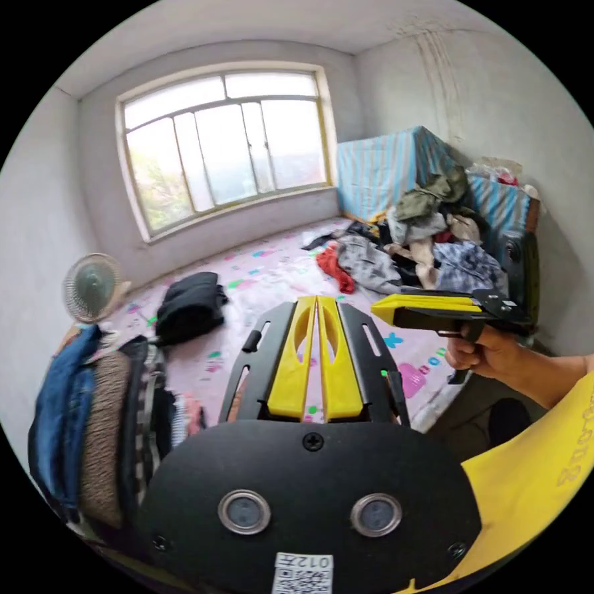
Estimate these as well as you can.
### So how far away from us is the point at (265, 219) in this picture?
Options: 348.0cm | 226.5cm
226.5cm

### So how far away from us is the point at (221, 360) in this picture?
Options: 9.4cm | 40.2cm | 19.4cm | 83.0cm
83.0cm

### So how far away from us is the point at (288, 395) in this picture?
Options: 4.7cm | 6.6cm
6.6cm

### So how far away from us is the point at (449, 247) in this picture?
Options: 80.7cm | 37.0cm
80.7cm

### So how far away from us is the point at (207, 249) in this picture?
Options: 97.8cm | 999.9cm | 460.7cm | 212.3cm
212.3cm

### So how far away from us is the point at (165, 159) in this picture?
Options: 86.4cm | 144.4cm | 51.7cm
144.4cm

